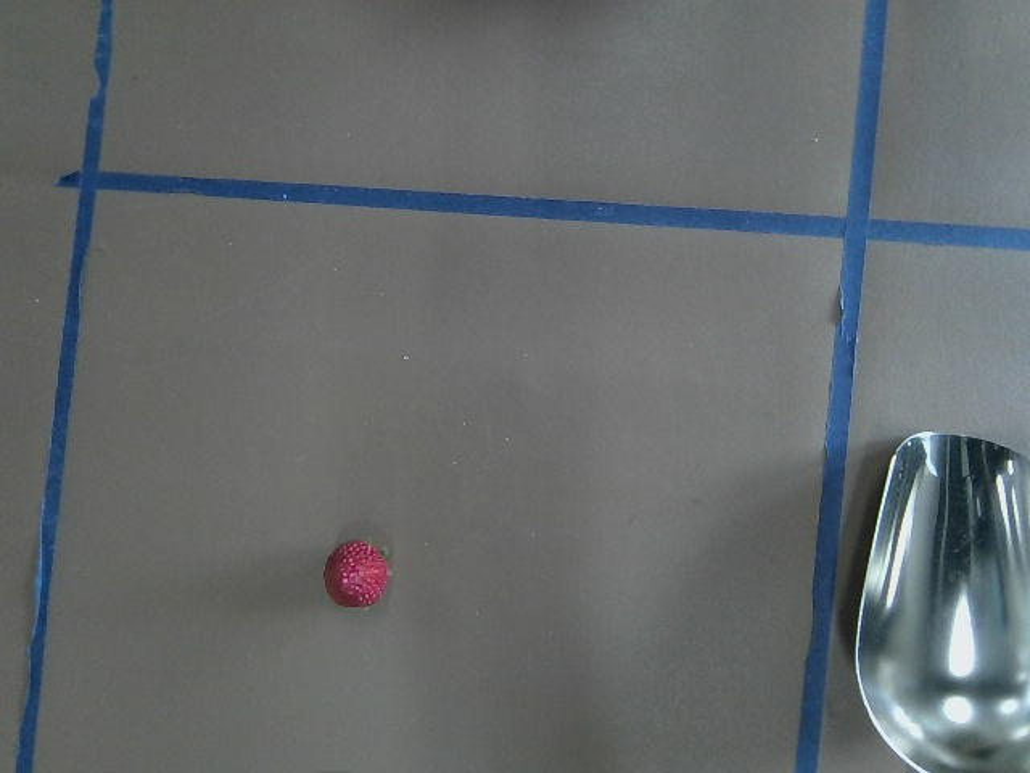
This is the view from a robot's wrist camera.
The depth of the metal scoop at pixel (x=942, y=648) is 0.335 m.
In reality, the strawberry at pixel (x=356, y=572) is 0.031 m wide.
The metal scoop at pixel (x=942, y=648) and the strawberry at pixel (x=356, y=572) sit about 0.270 m from each other.
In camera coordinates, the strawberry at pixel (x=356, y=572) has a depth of 0.352 m.
